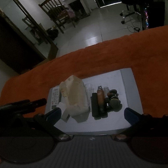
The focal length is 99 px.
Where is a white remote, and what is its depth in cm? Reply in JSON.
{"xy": [55, 96], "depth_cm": 47.0}
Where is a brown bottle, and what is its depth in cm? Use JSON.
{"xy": [101, 98], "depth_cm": 34.9}
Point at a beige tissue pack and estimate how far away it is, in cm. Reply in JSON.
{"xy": [76, 96], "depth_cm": 34.2}
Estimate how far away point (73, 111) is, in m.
0.348
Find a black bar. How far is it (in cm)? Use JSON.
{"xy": [95, 104], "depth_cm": 34.6}
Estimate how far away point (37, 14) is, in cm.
164.5
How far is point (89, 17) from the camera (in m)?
1.932
